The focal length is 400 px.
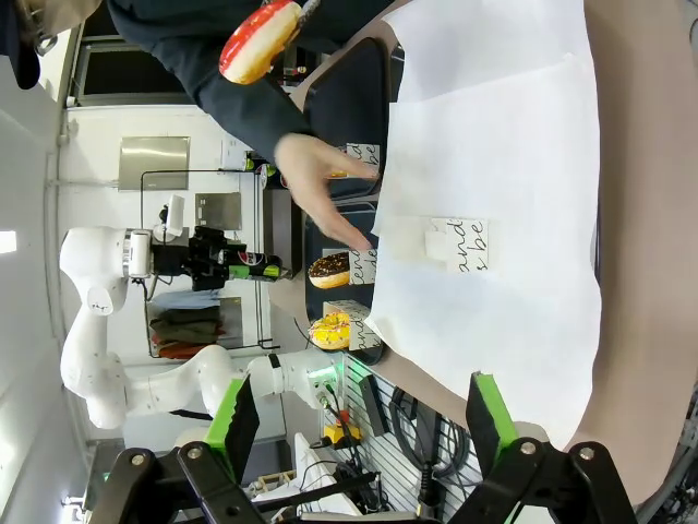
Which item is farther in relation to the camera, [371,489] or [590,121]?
[371,489]

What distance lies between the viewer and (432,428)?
73.5 cm

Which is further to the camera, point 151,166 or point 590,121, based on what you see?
point 151,166

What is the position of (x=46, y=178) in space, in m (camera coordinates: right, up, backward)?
(-2.789, 0.839, -2.800)

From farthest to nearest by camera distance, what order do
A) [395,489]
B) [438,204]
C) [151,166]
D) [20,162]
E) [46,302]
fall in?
[151,166]
[46,302]
[20,162]
[395,489]
[438,204]

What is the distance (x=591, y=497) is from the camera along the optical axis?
2.65 inches

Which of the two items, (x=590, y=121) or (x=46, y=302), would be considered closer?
(x=590, y=121)

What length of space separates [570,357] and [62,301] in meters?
4.121

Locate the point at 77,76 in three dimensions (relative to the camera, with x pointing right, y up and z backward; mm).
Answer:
(-2739, 1942, -2963)

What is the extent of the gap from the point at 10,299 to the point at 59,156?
1533mm

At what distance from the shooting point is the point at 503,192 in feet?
1.173

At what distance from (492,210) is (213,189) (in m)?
3.652

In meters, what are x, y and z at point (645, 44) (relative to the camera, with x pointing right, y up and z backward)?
(0.233, 0.178, -0.210)

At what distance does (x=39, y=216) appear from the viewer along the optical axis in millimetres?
2744

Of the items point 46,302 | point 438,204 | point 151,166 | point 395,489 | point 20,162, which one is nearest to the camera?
point 438,204

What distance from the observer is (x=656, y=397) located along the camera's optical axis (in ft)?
0.758

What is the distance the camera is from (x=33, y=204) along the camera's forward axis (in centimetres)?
261.3

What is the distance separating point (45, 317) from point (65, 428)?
109.3 centimetres

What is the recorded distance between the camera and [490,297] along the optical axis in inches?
15.18

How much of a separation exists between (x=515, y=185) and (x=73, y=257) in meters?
0.664

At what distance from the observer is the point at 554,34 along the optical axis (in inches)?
10.67

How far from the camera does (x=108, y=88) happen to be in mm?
3138

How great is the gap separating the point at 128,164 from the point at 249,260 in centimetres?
338.1
